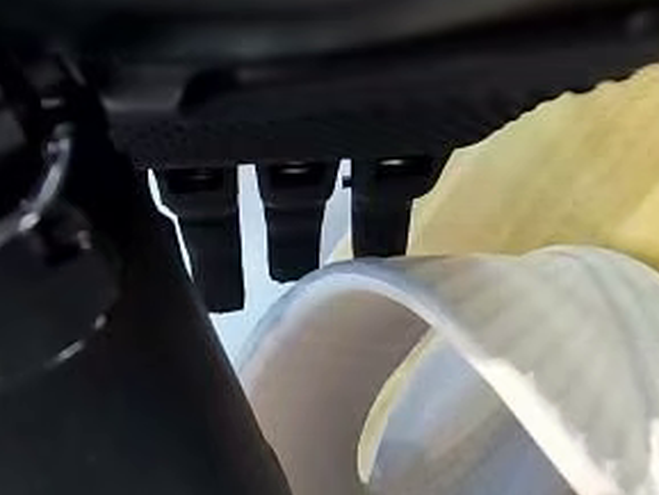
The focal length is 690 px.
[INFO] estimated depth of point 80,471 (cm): 5.9
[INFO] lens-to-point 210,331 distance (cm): 7.1
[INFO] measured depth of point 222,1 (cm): 5.0
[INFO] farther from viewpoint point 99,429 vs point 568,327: point 568,327
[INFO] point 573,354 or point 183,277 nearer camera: point 183,277
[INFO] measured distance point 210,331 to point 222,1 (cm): 3.3
